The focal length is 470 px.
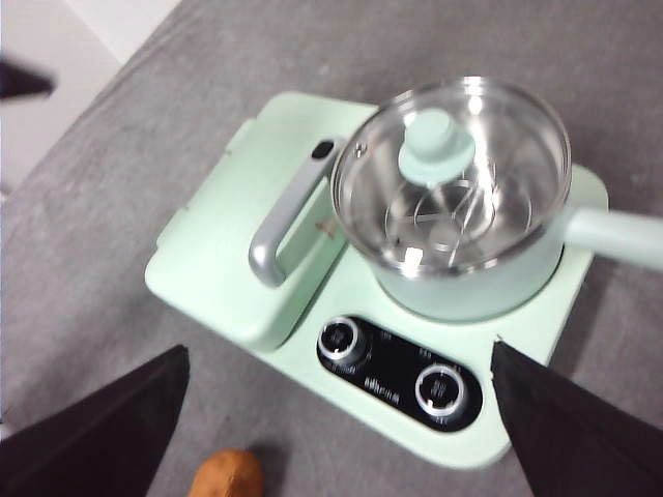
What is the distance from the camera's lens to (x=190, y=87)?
74.2 centimetres

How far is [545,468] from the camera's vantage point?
0.096m

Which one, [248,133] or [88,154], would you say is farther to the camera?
[88,154]

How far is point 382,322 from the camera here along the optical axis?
14.59 inches

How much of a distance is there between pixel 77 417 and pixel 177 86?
2.500ft

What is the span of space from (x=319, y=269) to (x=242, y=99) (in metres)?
0.383

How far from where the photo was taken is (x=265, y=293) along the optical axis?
0.382 metres

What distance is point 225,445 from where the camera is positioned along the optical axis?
16.86 inches

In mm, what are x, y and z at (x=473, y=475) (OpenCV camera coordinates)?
(99, 169, 347)

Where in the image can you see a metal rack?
(445, 222)

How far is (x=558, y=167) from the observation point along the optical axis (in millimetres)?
287

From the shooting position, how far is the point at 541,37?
0.533 metres

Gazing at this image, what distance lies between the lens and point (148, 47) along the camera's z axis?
858mm

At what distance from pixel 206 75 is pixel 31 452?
0.752 meters

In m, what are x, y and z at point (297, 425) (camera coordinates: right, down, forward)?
(-0.037, 0.157, 0.412)

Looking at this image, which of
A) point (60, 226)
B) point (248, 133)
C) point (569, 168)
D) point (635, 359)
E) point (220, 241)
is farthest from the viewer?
point (60, 226)

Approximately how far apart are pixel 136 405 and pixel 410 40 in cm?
61.2

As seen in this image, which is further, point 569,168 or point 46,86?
point 46,86
